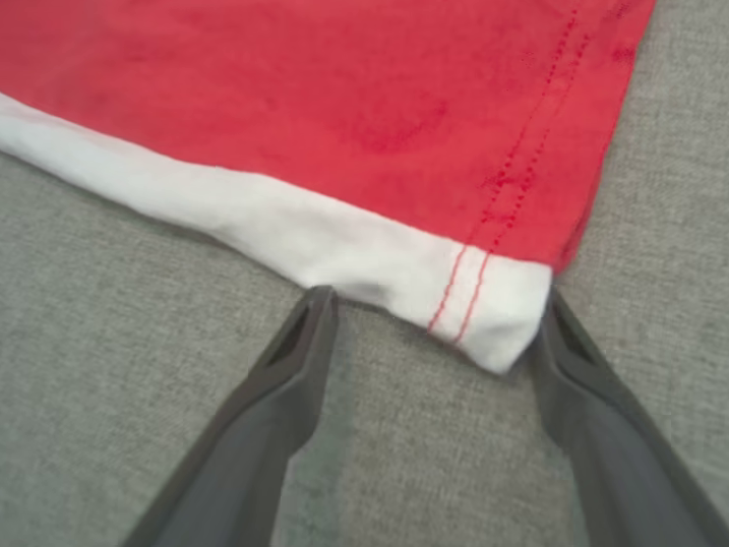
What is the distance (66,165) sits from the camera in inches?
5.65

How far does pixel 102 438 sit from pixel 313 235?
2.57 inches

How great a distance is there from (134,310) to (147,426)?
0.093ft

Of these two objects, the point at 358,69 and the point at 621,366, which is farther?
the point at 358,69

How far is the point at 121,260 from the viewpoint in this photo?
0.437 feet

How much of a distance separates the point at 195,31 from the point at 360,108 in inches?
2.29

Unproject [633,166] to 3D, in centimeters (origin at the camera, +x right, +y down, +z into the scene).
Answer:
(6.0, -2.4, 10.7)

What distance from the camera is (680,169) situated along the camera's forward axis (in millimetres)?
104

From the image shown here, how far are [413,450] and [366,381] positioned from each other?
0.016 meters

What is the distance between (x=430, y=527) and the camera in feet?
0.300

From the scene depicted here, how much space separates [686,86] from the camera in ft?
0.368

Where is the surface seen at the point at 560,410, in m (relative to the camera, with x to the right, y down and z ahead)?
(0.033, 0.023, 0.081)

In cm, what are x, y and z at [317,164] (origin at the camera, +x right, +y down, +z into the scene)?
(-1.1, -2.6, 12.2)

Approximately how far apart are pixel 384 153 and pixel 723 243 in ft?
0.248

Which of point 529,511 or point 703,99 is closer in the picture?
point 529,511

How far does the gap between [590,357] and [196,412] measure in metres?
0.081

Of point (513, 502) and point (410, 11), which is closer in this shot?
point (513, 502)

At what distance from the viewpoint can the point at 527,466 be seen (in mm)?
90

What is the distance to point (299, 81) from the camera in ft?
0.431

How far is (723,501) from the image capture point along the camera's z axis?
80 mm

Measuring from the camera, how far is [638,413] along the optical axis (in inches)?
2.81
